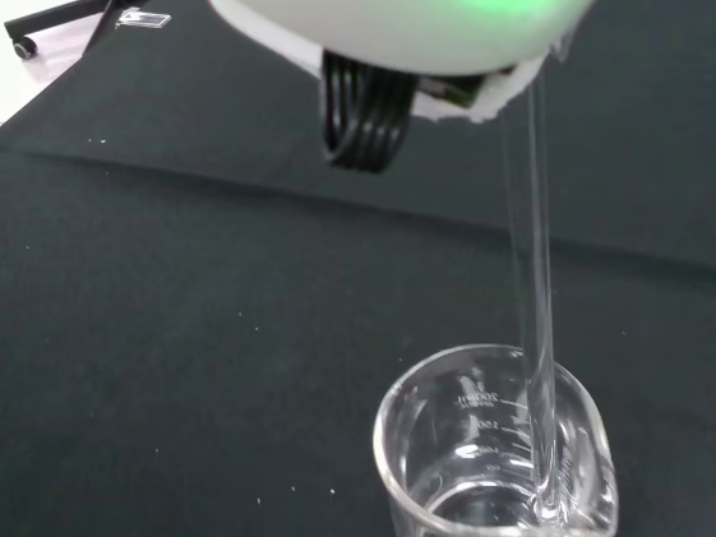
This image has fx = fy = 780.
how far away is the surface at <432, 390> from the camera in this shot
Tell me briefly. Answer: 254 mm.
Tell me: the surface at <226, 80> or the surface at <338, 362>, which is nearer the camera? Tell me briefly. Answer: Closer: the surface at <338, 362>
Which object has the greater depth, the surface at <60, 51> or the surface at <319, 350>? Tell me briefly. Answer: I think the surface at <60, 51>.
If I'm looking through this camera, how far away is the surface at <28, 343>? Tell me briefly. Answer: About 415 mm.
